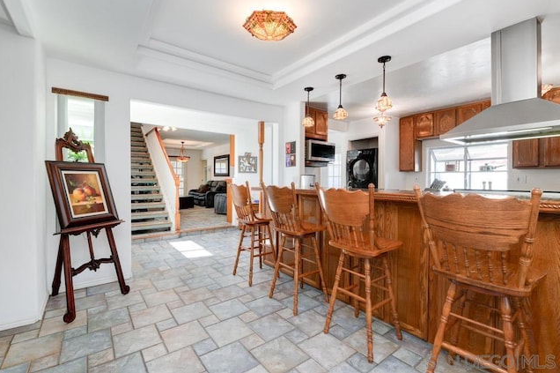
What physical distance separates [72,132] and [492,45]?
4.01 m

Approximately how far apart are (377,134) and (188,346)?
5043 mm

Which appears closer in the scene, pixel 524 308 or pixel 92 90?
pixel 524 308

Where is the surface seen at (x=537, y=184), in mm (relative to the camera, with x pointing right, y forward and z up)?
(3863, 3892, 26)

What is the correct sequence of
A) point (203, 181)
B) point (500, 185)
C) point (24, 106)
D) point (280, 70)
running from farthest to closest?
point (203, 181) → point (500, 185) → point (280, 70) → point (24, 106)

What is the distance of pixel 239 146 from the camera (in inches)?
256

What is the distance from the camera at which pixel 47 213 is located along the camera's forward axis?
259 centimetres

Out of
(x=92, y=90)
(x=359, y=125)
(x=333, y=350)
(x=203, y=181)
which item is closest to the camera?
(x=333, y=350)

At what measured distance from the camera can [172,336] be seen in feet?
6.27

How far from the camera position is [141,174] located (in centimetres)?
642

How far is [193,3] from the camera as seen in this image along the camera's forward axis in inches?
81.5

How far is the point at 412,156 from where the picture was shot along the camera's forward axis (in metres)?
5.34

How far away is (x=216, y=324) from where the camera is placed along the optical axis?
81.1 inches

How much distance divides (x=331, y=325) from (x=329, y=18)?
8.44ft

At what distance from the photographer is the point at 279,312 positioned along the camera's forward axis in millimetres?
2246

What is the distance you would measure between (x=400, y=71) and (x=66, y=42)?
11.7 ft

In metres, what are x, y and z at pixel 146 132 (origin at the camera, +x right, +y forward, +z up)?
(-3.82, 7.39, 1.54)

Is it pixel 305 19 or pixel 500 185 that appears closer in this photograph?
pixel 305 19

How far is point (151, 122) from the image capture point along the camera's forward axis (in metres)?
5.44

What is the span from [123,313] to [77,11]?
7.92 feet

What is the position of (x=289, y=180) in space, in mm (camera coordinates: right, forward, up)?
(162, 4532, 108)

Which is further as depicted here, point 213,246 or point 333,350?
point 213,246

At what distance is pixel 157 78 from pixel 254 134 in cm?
321
